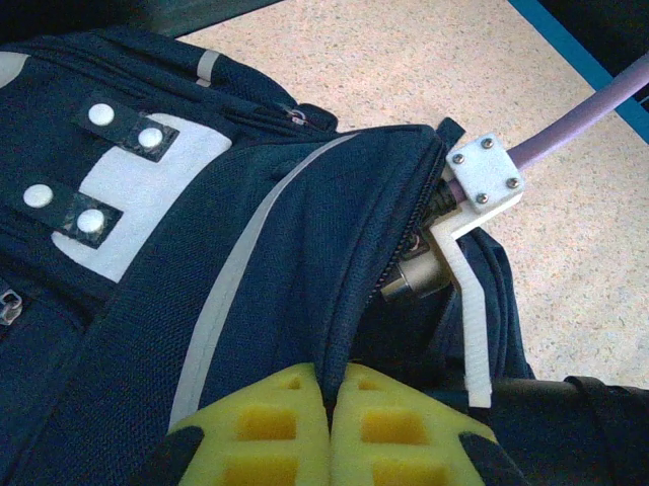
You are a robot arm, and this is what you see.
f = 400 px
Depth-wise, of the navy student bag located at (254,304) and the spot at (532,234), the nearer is the navy student bag located at (254,304).
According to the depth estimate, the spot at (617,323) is 35.3 cm from the camera.
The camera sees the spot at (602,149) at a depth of 42.8 cm.
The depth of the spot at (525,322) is 33.5 cm.
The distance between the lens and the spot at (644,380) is 33.8 cm.
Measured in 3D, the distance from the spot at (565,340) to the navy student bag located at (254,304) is 32.5 cm.
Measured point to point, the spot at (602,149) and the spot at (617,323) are 19.6 cm apart.
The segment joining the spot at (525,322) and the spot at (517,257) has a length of 5.8 cm.
